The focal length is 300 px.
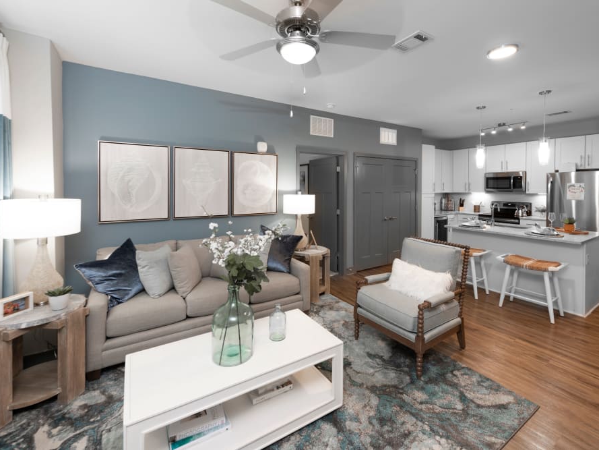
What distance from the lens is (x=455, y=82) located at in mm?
3319

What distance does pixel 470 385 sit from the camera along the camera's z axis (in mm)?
2142

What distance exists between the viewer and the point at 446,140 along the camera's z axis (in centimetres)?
703

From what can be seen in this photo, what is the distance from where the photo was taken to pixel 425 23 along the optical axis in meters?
2.18

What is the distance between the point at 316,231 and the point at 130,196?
3174 mm

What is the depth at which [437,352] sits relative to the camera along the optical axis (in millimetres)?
2592

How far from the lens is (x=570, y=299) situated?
10.8 ft

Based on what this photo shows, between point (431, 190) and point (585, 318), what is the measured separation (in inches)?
144

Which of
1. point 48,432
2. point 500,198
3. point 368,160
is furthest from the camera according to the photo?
point 500,198

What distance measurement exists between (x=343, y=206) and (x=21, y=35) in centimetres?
398

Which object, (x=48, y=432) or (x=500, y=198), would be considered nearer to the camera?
(x=48, y=432)

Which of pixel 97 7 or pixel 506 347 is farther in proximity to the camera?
pixel 506 347

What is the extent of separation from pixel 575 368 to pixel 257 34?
365 cm

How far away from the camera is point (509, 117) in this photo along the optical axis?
4.83m

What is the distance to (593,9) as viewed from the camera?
194 centimetres

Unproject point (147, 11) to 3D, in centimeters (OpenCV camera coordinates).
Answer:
(-104, -146, 214)

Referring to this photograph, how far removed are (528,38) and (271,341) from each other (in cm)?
302

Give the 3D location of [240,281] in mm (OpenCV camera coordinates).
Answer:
(-346, 335, 1807)

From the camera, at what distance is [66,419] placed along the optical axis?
1952 mm

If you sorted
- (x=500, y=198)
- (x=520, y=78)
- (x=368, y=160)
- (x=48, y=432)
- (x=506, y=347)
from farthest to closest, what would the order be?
1. (x=500, y=198)
2. (x=368, y=160)
3. (x=520, y=78)
4. (x=506, y=347)
5. (x=48, y=432)

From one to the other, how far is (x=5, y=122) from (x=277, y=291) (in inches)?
99.8

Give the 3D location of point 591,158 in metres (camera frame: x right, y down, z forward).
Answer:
(4.80, -1.09, 4.76)

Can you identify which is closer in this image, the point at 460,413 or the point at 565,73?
the point at 460,413
